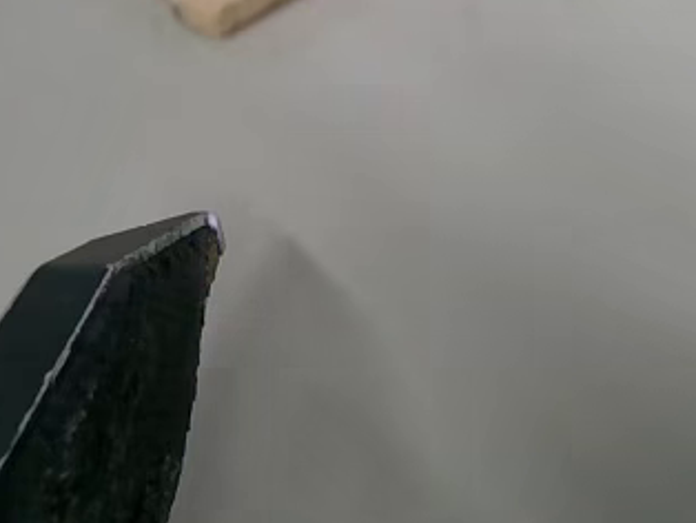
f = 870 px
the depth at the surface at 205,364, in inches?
4.4
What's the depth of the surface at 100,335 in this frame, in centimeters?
7.2
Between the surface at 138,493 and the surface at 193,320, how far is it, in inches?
0.9
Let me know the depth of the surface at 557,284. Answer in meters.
0.117
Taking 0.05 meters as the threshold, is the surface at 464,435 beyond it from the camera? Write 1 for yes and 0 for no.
1
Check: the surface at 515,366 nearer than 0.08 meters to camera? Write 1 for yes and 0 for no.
0
